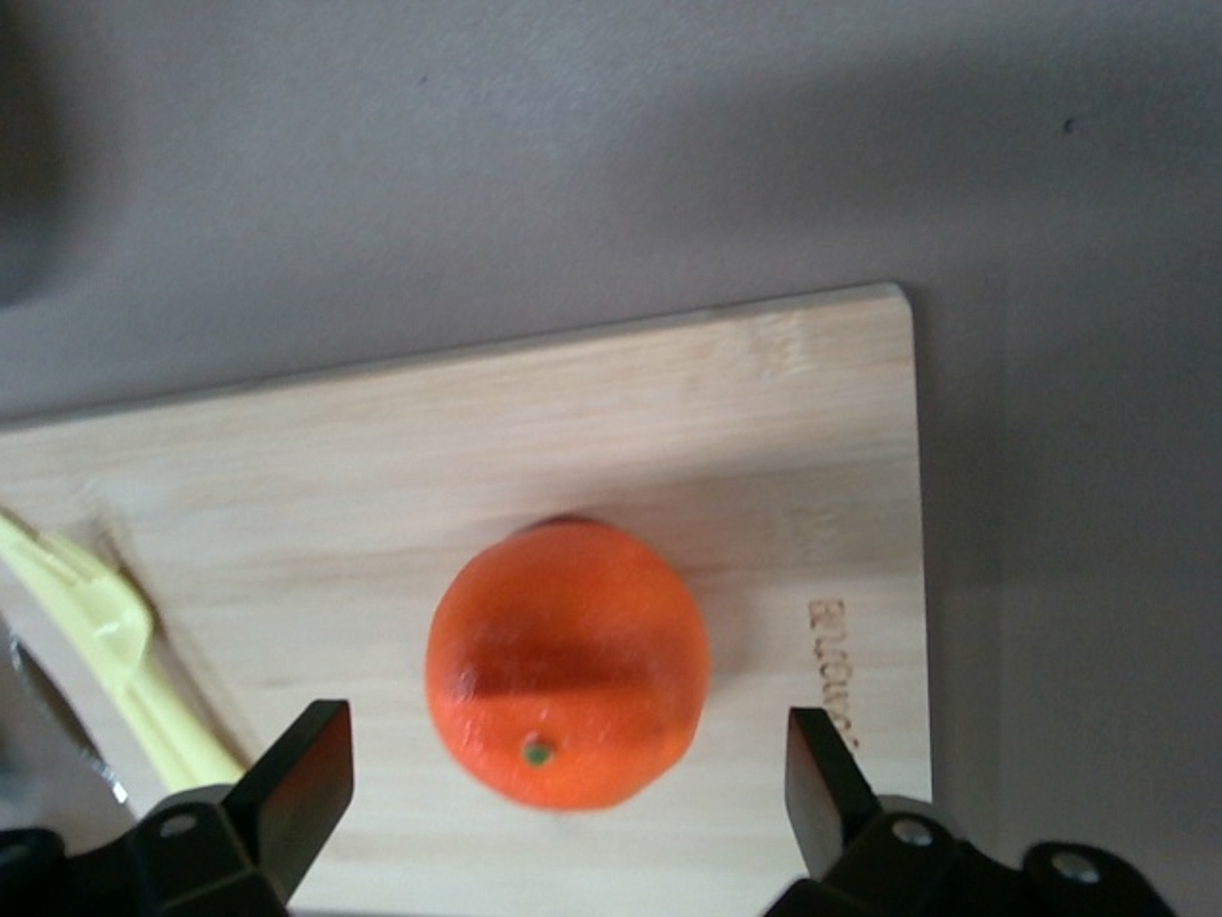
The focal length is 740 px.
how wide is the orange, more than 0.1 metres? No.
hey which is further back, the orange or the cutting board The cutting board.
